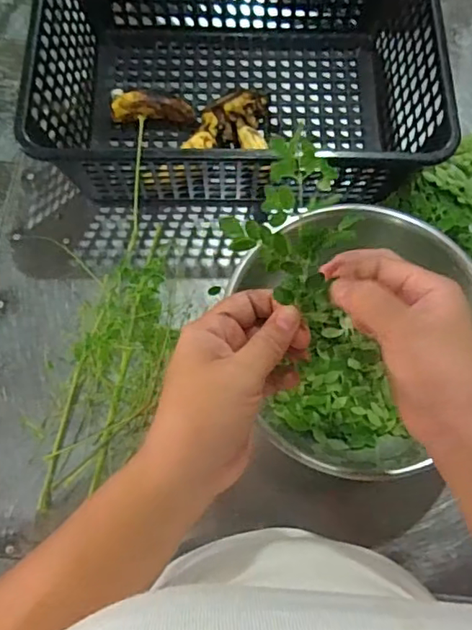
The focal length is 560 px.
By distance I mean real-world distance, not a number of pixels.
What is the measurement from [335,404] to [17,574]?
0.277 metres

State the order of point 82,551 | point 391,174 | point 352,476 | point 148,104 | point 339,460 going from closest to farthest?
point 82,551 → point 352,476 → point 339,460 → point 391,174 → point 148,104

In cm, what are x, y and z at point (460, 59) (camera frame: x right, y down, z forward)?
(25.3, -28.8, 62.5)

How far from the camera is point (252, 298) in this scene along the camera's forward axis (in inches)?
12.37

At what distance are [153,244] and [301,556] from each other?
1.105ft

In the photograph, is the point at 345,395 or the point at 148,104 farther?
the point at 148,104

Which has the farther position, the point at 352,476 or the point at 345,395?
the point at 345,395

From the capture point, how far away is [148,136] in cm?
58.4

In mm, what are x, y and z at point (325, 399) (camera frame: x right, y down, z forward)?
(75, 71, 467)

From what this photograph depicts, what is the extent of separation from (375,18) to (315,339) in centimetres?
38.2

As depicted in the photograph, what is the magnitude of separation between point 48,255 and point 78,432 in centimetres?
17.4

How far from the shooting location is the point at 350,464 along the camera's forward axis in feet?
1.469

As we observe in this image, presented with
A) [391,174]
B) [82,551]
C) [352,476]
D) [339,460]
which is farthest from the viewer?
[391,174]

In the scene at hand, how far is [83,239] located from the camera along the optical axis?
54.8 cm

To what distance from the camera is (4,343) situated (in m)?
0.511

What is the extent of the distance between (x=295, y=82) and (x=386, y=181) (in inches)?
7.13

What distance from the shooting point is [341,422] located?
46.3 centimetres

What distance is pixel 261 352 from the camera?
11.23 inches

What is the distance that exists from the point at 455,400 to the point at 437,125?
305 millimetres

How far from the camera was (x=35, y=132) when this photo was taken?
1.545 ft

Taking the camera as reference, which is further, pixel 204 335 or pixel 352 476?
pixel 352 476

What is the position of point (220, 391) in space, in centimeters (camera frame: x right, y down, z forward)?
(-0.7, 3.7, 27.0)

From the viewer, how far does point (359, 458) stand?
0.451 m
